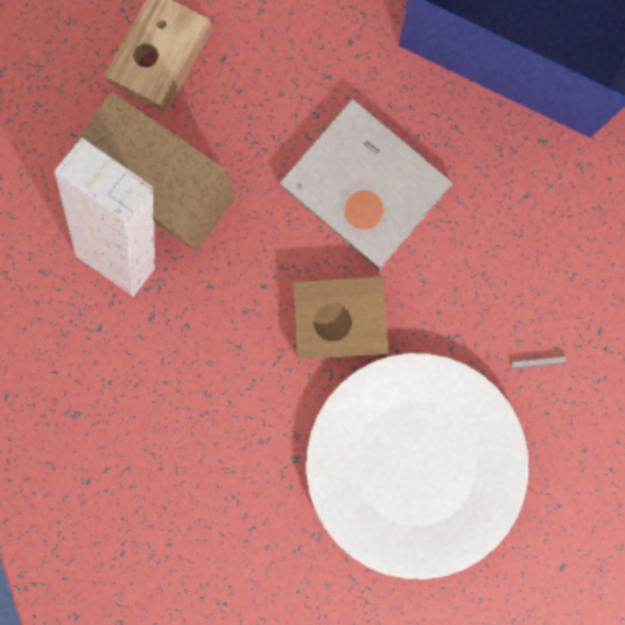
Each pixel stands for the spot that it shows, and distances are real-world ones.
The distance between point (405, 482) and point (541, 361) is 13.1 centimetres.
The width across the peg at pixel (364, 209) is 2.8 centimetres.
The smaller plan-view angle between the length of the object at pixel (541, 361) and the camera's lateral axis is 6 degrees.
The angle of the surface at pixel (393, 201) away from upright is 90 degrees.
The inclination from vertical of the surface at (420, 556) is 65 degrees.
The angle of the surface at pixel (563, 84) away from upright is 0 degrees.
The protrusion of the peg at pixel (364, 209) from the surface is 0.6 centimetres.
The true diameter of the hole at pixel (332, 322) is 2.7 centimetres.
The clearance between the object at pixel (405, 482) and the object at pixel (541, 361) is 2.3 centimetres.
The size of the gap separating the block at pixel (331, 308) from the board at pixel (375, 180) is 0.6 centimetres.
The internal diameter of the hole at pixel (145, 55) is 1.8 centimetres.
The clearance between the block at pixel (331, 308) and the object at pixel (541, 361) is 8.9 centimetres.
